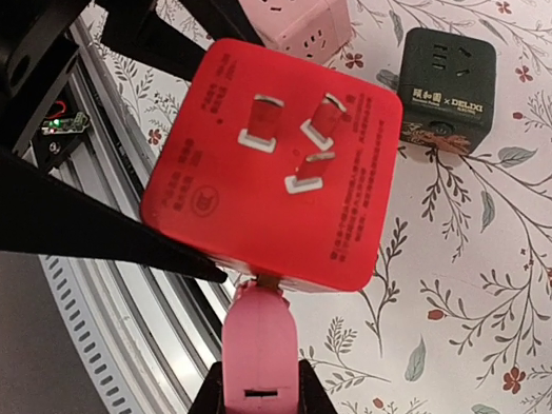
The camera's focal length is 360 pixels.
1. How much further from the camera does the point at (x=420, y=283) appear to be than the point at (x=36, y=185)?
About 158 millimeters.
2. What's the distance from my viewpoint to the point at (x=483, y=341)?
About 198 millimeters.
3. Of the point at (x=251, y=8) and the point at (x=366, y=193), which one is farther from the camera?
The point at (x=251, y=8).
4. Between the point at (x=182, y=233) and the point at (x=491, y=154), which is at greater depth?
The point at (x=491, y=154).
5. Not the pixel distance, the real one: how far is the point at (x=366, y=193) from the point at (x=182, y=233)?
About 48 millimeters.
